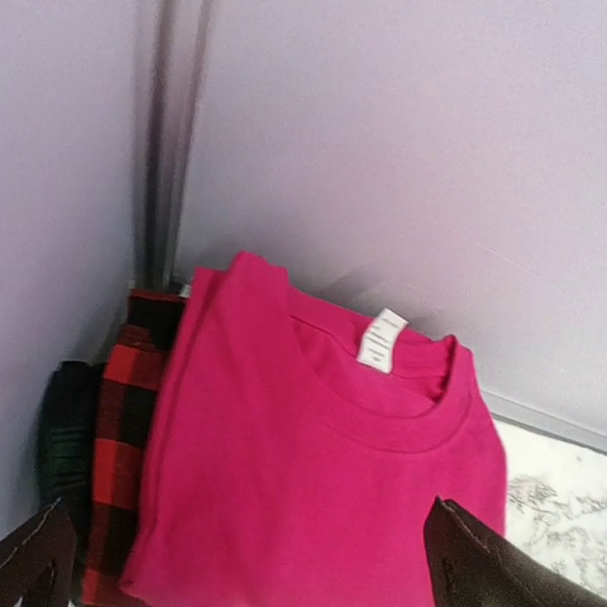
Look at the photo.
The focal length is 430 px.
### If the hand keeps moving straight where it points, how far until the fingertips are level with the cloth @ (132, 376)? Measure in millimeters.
151 mm

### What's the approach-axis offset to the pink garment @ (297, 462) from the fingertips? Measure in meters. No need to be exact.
0.10 m

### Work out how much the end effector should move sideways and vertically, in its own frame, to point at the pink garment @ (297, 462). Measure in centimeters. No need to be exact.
3 cm right, 8 cm down

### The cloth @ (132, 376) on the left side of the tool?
Yep

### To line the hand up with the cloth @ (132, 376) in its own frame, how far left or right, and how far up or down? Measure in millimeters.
71 mm left, 53 mm down

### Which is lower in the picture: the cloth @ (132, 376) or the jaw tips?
The jaw tips

